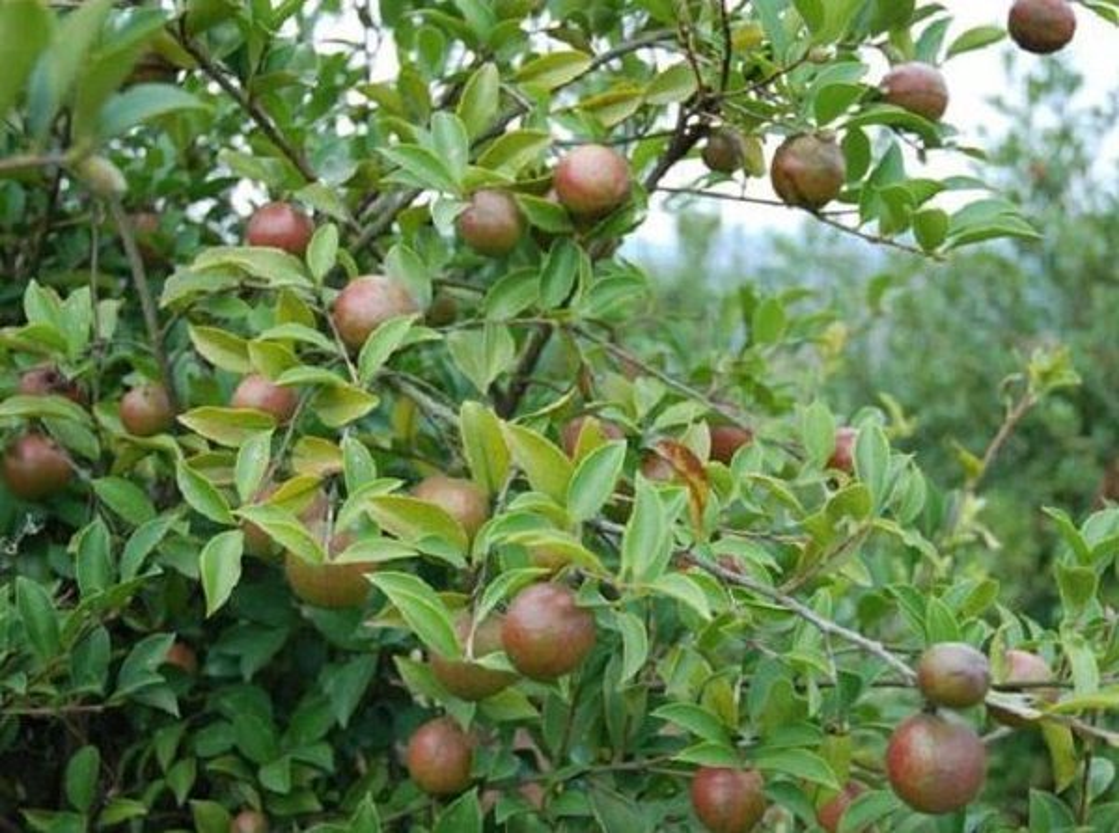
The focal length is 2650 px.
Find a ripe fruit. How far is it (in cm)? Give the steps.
Position in the image: (935, 763)
Edge pixels: (890, 737), (978, 791)
Size in the image = √((978 − 890)² + (791 − 737)²) = 103 px
Actual size ≈ 3.8 cm
Distance from the camera = focal length × actual size / size in the image = 2650 × 3.8 / 103 = 97.8 cm
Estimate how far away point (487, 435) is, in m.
1.058
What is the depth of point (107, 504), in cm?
116.8
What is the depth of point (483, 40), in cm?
122.2
